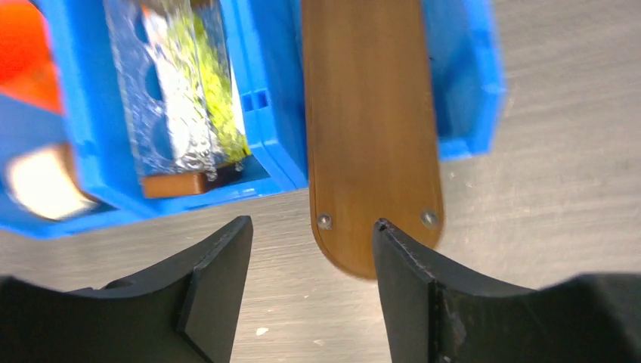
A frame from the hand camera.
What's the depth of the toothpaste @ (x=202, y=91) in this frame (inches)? 11.8 inches
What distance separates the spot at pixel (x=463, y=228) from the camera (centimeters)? 29.9 centimeters
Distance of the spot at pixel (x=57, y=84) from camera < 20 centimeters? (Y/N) N
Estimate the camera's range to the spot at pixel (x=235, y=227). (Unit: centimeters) 12.9 centimeters
